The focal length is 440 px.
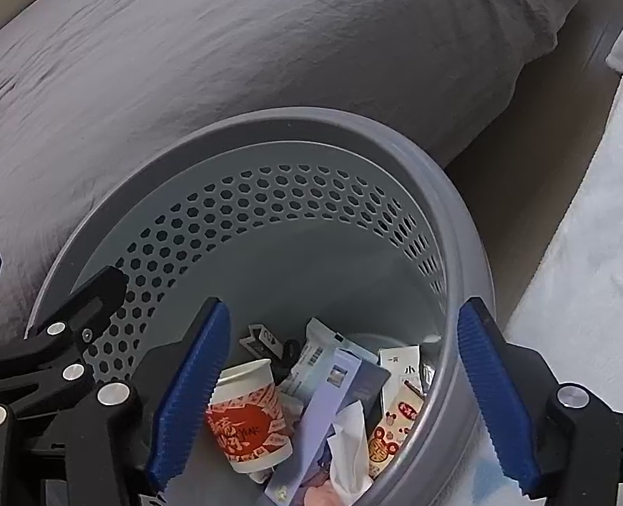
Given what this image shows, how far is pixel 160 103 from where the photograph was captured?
1.055 feet

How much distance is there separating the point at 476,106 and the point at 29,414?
0.545 meters

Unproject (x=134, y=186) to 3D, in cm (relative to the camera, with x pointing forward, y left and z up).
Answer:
(28.1, 12.2, 4.3)

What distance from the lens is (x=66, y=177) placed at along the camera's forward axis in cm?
31.0

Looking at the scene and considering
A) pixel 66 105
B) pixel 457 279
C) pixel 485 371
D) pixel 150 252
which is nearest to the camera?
pixel 485 371

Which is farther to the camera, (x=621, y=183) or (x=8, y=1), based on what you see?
(x=8, y=1)

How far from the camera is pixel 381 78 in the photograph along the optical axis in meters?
0.391

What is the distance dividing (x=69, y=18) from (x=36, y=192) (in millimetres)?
657

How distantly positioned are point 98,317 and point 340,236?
200mm

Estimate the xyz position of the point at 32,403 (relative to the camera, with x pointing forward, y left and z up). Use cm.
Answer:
(9.5, 7.4, -4.1)

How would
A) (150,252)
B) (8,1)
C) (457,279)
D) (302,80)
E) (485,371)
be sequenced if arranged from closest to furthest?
(485,371), (457,279), (150,252), (302,80), (8,1)

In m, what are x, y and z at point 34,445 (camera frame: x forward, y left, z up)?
(0.072, 0.058, -0.041)

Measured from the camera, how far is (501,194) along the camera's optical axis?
642mm

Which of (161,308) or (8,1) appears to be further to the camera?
(8,1)

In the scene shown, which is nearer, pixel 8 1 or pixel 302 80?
pixel 302 80

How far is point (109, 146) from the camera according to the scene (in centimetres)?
31.4

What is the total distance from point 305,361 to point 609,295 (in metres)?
0.296

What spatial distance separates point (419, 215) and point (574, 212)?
0.074 m

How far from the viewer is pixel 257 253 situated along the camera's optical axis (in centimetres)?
35.2

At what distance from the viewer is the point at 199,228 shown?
1.056 feet

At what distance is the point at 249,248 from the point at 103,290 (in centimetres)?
19.0

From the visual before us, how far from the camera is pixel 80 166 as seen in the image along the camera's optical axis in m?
0.311

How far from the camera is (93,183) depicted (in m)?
0.302
